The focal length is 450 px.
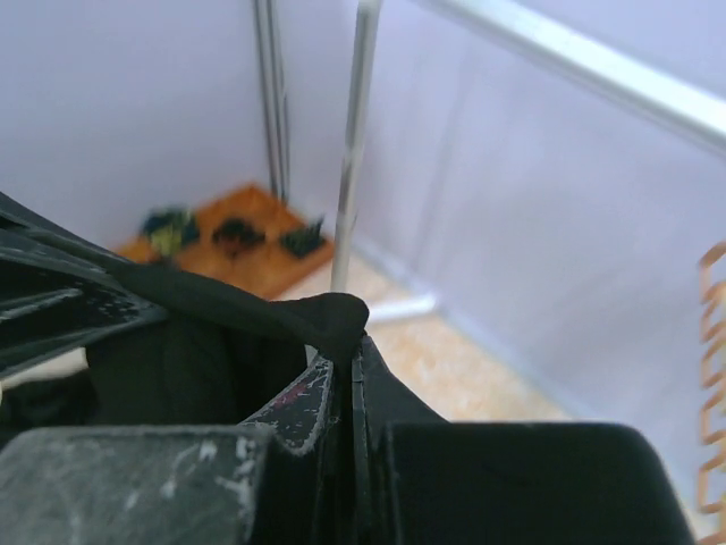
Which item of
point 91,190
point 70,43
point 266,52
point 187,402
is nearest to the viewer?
point 187,402

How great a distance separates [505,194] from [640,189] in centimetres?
17.3

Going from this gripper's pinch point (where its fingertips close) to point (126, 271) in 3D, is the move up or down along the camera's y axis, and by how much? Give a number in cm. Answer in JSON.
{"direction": "up", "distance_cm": 2.2}

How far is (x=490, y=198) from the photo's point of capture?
646 millimetres

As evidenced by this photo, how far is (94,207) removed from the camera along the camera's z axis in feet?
2.41

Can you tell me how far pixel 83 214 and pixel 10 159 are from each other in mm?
136

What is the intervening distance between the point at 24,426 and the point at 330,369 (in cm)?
62.4

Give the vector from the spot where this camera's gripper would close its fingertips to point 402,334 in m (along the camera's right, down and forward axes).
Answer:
(0.072, 0.081, 0.625)

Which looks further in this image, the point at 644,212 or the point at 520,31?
the point at 644,212

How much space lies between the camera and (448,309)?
2.670 feet

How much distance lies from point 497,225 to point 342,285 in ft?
0.82

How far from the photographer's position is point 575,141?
0.52 metres

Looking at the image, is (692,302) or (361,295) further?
(361,295)

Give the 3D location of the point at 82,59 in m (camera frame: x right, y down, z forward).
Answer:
(-0.383, -0.295, 0.599)

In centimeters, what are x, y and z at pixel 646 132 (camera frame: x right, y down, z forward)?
(29.6, -15.0, 45.9)

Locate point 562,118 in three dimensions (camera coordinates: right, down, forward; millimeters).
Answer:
(232, -184, 514)

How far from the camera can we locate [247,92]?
0.82 meters

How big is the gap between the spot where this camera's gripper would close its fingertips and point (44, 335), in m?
0.13

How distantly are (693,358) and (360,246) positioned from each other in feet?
1.90

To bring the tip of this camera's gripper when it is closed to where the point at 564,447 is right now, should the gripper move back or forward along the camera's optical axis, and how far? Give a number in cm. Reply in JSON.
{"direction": "back", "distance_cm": 11.6}

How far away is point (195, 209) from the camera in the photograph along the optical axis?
0.89m

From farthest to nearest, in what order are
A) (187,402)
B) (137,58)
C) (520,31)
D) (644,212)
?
1. (137,58)
2. (644,212)
3. (520,31)
4. (187,402)

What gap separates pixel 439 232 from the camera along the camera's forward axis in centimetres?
75.5

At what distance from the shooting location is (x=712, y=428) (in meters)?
0.57

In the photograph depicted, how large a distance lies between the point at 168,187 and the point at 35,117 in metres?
0.24

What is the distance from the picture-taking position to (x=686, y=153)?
1.453 ft

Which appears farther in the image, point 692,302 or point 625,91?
point 692,302
